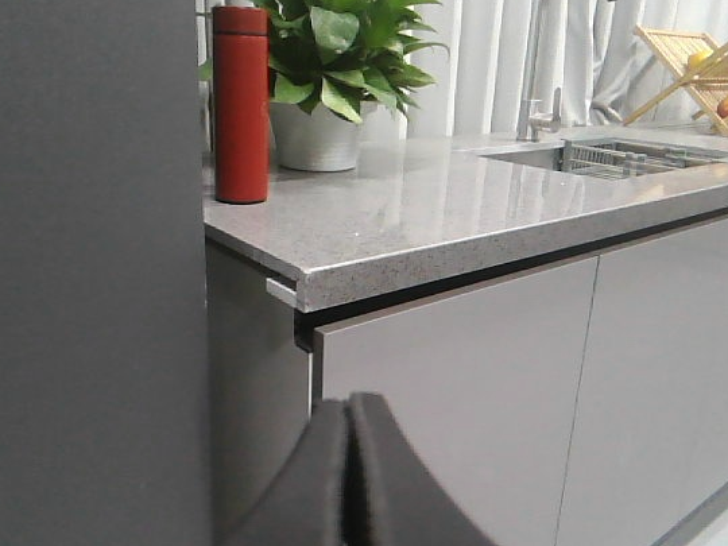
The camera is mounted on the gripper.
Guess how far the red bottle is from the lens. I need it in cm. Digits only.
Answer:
87.1
